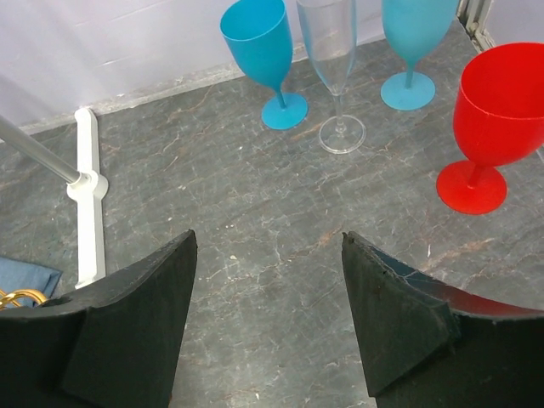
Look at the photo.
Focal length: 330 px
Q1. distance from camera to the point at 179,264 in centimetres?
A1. 12.0 centimeters

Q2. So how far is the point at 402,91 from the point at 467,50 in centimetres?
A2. 12.1 centimeters

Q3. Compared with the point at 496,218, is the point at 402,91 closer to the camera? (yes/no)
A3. no

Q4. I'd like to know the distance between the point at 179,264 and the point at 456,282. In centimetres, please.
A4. 33.1 centimeters

